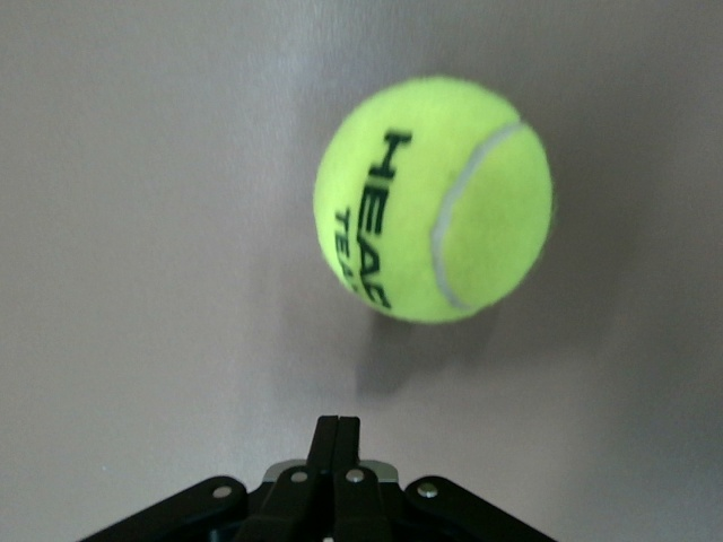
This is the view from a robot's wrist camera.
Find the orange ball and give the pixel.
I'd need a view that shows the orange ball, and this one doesn't.
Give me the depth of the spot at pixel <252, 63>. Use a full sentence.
Measured from the camera, the spot at pixel <252, 63> is 14.2 centimeters away.
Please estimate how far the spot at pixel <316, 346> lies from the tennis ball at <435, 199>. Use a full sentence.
Measured in 3D, the distance from the spot at pixel <316, 346> to the tennis ball at <435, 199> is 8.6 centimeters.
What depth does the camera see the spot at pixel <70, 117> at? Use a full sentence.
Looking through the camera, the spot at pixel <70, 117> is about 15.1 centimeters away.
